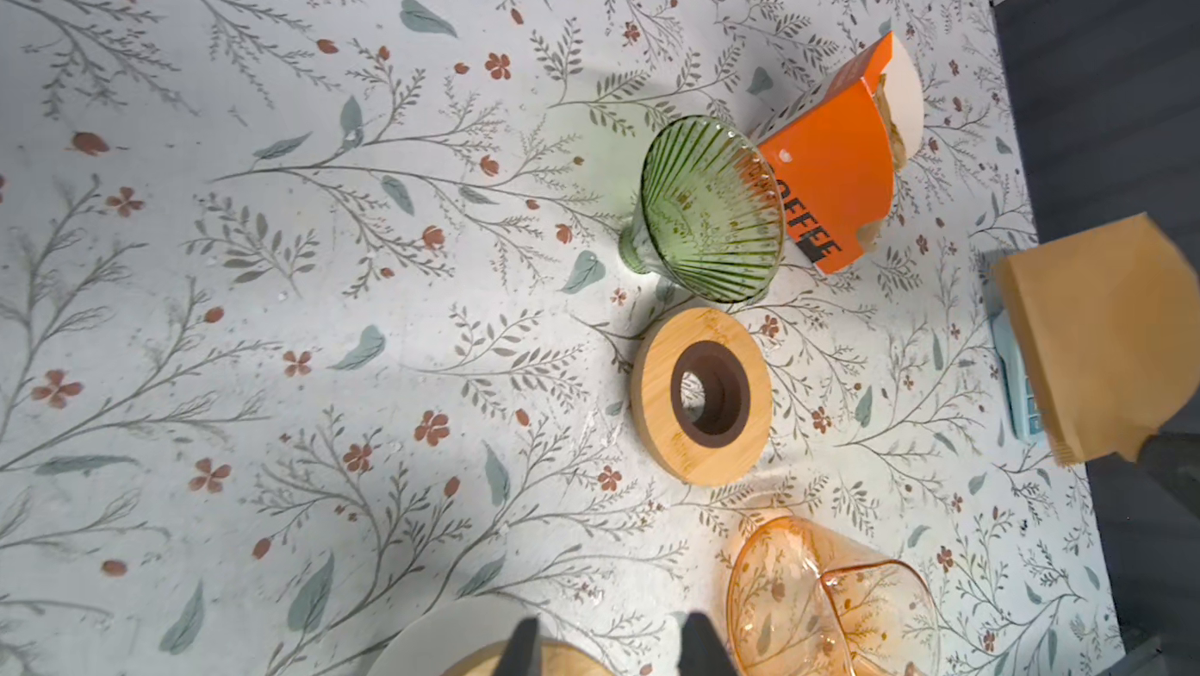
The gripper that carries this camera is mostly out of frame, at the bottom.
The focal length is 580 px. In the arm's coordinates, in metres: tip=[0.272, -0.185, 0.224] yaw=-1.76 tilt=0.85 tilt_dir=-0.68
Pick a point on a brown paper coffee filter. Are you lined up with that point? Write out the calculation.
Brown paper coffee filter: pixel (1101, 293)
Spot straight below the gripper: (387, 542)
Error right in the image ≈ 0.252 m
Error up in the image ≈ 0.098 m
Image right, in the arm's axes = (cos(yaw), sin(yaw)) = (cos(-1.76), sin(-1.76)) = (-0.188, -0.982)
Image up, in the arm's axes = (-sin(yaw), cos(yaw)) = (0.982, -0.188)
Move = error right × image right + error up × image up = 0.252 × (-0.188, -0.982) + 0.098 × (0.982, -0.188) = (0.049, -0.266) m
New position = tip + move = (0.272, -0.185) + (0.049, -0.266) = (0.321, -0.451) m
Length of the move = √(0.049² + (-0.266)²) = 0.270 m
Lined up (within 0.02 m)? 0.270 ≥ 0.02, so no
